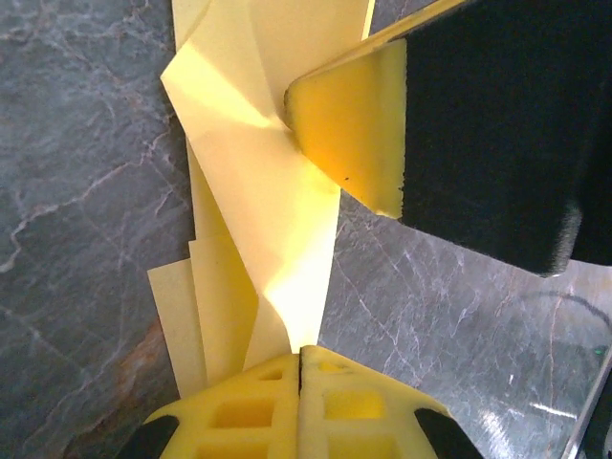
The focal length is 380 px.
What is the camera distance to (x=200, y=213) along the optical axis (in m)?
0.083

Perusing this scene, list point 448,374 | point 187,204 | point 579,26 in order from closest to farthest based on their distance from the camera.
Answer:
point 579,26
point 187,204
point 448,374

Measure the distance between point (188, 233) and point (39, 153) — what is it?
3.0cm

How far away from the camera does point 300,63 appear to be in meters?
0.099

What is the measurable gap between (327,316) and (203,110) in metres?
0.062

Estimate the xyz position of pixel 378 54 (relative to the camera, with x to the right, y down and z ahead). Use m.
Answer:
(0.013, -0.030, 0.063)

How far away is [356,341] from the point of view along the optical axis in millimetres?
113

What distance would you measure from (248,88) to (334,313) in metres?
0.064

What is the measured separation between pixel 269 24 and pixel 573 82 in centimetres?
6.8

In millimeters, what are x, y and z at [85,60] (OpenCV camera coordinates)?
(-40, -32, 70)

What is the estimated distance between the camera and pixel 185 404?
6.6 centimetres

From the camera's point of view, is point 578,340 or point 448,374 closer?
point 448,374

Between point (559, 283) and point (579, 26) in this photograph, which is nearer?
point (579, 26)

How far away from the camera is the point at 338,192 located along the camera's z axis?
107 millimetres

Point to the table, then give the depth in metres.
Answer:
(76,192), 0.068 metres

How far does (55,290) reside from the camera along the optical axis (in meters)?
0.066

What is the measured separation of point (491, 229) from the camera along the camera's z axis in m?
0.072

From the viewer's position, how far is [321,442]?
54mm
